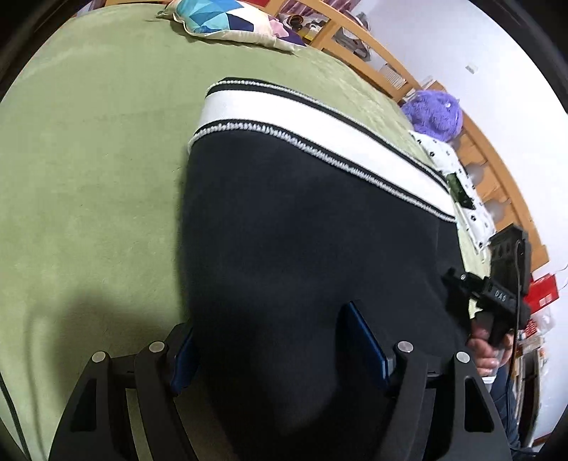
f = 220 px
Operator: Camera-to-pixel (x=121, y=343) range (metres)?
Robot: 0.076 meters
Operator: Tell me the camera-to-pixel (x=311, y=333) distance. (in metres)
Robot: 0.100 meters
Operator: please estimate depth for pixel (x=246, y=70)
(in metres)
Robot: 0.261 meters
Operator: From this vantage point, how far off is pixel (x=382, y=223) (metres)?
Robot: 0.158 meters
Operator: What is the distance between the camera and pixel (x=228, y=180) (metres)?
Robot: 0.108 meters
